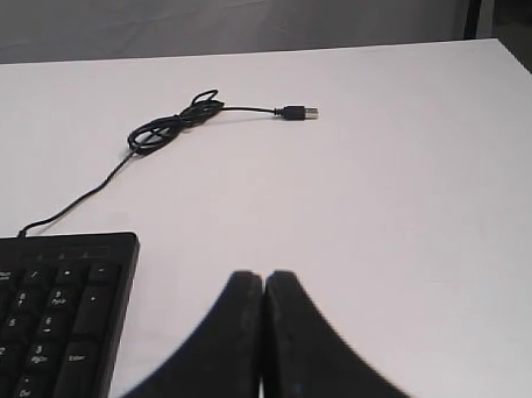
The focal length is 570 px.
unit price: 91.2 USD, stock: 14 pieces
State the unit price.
The unit price is 91.2 USD.
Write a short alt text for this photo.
A black keyboard with a bundled USB cable sits on a white table, with dark gripper fingers in the foreground.
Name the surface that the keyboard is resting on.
a white table
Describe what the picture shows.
The picture shows a white tabletop with part of a black keyboard at the lower left, its coiled cable ending in a USB plug, and dark gripper fingers at the bottom.
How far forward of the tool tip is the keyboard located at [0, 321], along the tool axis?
about 7 in
